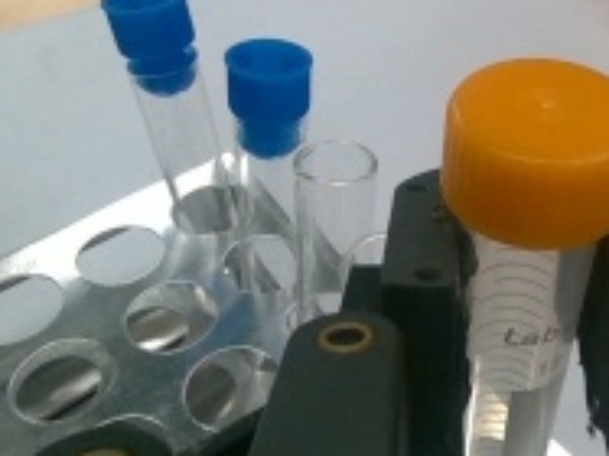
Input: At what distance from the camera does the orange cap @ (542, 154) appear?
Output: 3 inches from the camera.
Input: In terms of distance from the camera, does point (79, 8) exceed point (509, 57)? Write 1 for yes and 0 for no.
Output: 1
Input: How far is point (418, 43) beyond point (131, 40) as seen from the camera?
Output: 9 inches more distance.
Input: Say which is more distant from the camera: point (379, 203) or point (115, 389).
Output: The farther one is point (379, 203).
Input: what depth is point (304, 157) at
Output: 5 inches or so.
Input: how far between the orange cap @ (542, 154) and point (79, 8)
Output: I'd say 17 inches.
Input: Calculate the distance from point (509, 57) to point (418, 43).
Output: Looks like 2 inches.
